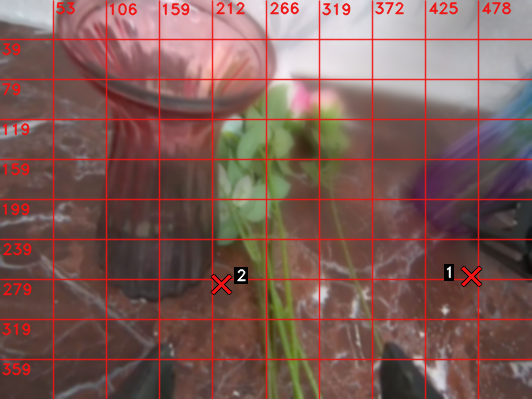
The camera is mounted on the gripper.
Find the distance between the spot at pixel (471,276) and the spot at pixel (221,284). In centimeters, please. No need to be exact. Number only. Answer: 33
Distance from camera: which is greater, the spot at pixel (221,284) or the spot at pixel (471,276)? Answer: spot at pixel (471,276)
